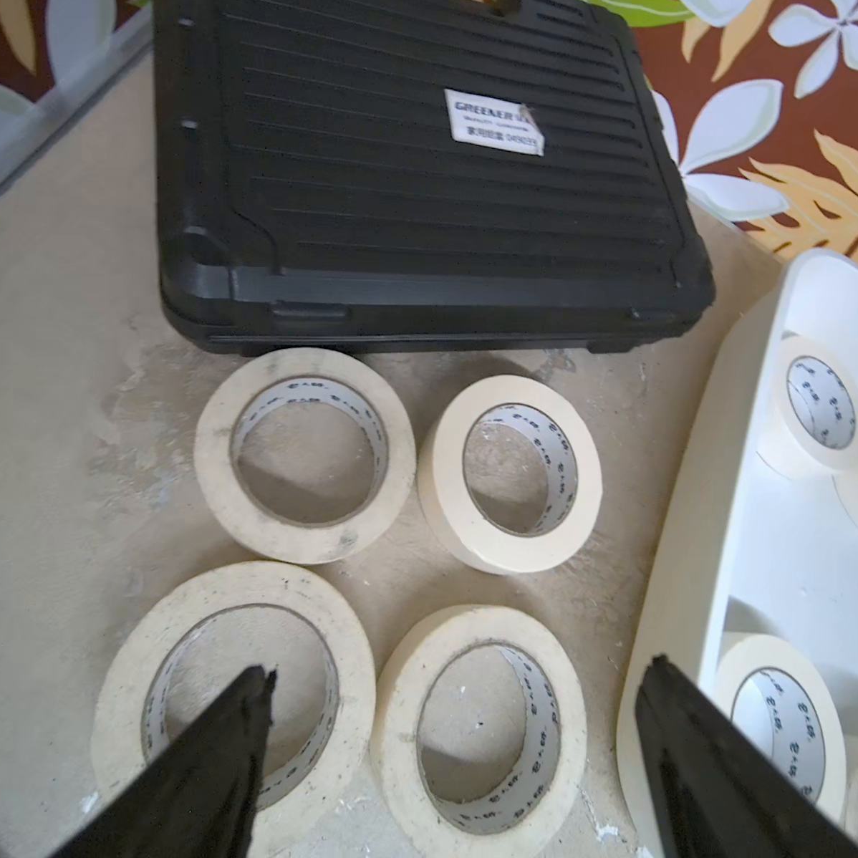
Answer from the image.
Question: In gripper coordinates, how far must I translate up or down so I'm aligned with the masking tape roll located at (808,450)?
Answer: 4.3 in down.

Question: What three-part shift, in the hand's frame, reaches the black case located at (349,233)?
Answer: 2.5 in left; 2.2 in up; 8.2 in forward.

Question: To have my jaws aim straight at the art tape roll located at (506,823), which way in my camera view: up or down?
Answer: Down.

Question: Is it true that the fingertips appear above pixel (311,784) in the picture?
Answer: Yes.

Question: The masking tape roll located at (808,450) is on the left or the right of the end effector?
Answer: Right.

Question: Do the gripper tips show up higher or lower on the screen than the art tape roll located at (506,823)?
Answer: Higher.

